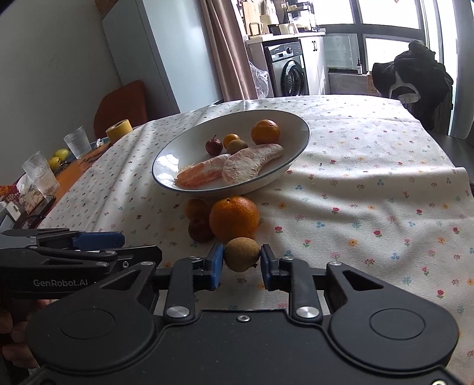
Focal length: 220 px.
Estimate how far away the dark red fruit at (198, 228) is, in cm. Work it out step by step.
Physical size ≈ 2.4 cm
Edges: (194, 218), (204, 242)
Size in the image = √((204 − 194)² + (242 − 218)²) = 26 px
Depth = focal length × physical size / size in the image = 220 × 2.4 / 26 = 20.3 cm
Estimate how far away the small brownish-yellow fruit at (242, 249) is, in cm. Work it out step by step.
Physical size ≈ 2.2 cm
Edges: (242, 237), (242, 272)
Size in the image = 272 − 237 = 35 px
Depth = focal length × physical size / size in the image = 220 × 2.2 / 35 = 13.8 cm
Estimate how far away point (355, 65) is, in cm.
210.2
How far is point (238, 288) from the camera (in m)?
0.157
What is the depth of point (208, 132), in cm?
34.3
